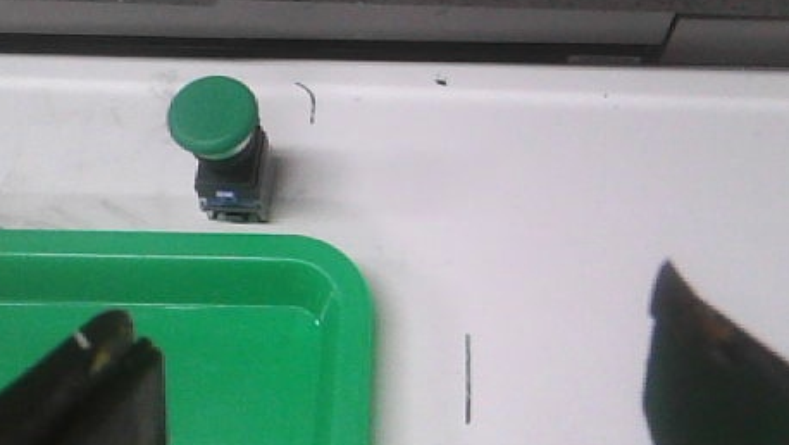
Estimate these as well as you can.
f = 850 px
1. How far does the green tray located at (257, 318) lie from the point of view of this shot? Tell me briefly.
In camera coordinates, the green tray located at (257, 318) has a depth of 38.2 centimetres.
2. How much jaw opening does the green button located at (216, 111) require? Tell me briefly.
The width across the green button located at (216, 111) works out to 3.7 centimetres.
